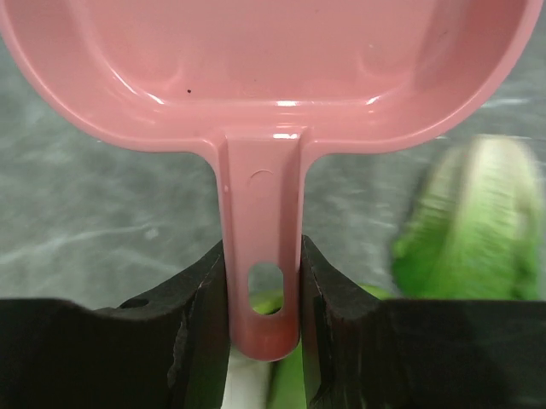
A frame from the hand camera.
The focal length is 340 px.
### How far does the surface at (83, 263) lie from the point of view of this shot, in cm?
28.8 centimeters

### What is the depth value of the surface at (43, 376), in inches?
1.3 inches

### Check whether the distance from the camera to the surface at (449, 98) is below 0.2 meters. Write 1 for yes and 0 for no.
1

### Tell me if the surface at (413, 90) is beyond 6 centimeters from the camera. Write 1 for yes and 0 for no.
1

